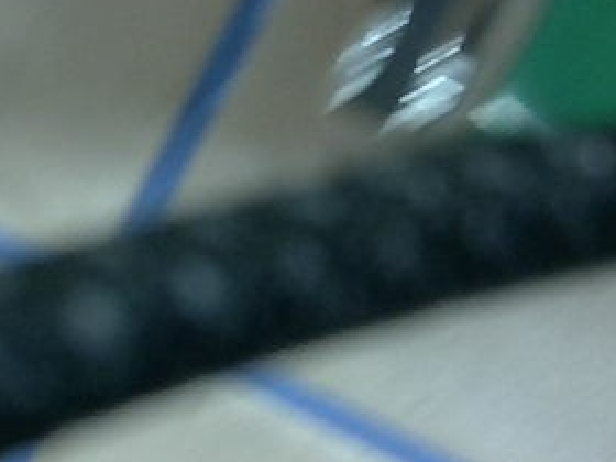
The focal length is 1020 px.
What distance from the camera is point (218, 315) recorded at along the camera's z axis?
0.205m

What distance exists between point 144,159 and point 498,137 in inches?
4.20

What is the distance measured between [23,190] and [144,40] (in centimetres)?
5.6

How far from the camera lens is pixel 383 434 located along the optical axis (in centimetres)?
31.9

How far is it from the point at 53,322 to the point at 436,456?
165 mm

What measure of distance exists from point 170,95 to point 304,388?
9.7 cm

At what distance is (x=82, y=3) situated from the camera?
0.918 feet

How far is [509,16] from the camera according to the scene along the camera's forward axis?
22.9cm

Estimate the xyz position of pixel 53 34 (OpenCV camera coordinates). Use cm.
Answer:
(-7.1, -5.6, 28.0)

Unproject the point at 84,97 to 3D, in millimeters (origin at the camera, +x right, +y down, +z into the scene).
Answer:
(-63, -38, 285)

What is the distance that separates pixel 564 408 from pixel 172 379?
0.161 meters

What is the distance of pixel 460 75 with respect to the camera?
230 mm

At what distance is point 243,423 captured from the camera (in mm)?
311

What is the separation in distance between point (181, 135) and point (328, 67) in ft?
0.152

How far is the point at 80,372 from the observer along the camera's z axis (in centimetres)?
19.2

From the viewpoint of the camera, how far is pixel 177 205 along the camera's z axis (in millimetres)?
295

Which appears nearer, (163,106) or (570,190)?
(570,190)

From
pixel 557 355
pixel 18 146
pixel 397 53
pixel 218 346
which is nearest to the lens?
pixel 218 346

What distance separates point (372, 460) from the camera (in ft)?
1.050

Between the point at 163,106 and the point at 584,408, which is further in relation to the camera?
the point at 584,408

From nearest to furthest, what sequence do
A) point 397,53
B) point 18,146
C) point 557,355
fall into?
point 397,53
point 18,146
point 557,355

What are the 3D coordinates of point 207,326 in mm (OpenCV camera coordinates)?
(-20, 19, 203)
